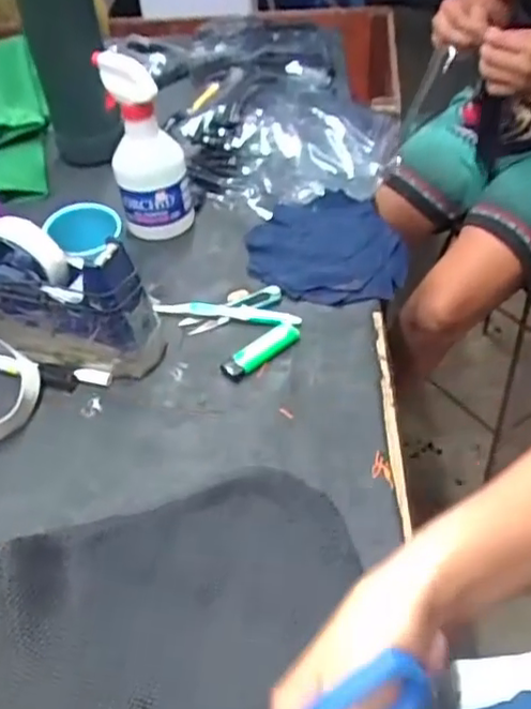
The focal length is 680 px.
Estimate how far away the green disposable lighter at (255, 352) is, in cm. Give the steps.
Endpoints: (225, 375), (297, 327)
Actual size ≈ 8.0 cm
Size in the image = √((297 − 225)² + (375 − 327)²) = 87 px
Distance = focal length × actual size ÷ size in the image = 680 × 8.0 ÷ 87 = 62.5 cm
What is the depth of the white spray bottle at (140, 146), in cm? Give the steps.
Endpoints: (127, 55), (163, 240)
Actual size ≈ 20.6 cm
Size in the image = √((163 − 127)² + (240 − 55)²) = 188 px
Distance = focal length × actual size ÷ size in the image = 680 × 20.6 ÷ 188 = 74.5 cm
